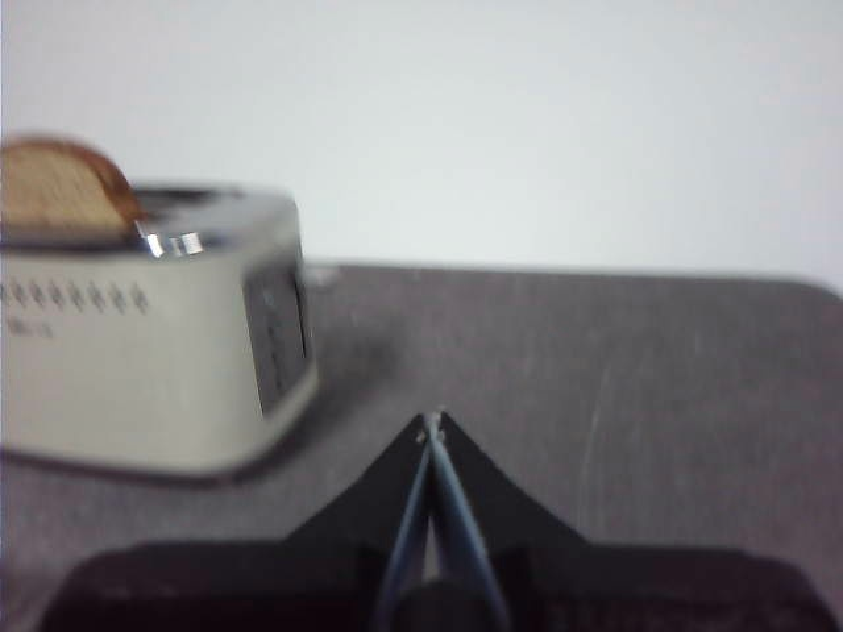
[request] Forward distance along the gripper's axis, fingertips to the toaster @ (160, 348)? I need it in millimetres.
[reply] 217mm
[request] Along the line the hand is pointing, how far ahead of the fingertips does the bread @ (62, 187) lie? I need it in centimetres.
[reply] 25.6cm
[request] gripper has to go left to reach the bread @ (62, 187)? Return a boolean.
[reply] True
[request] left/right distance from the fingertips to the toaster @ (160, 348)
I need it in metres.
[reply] Left: 0.161m
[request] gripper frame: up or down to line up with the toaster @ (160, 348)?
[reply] Down
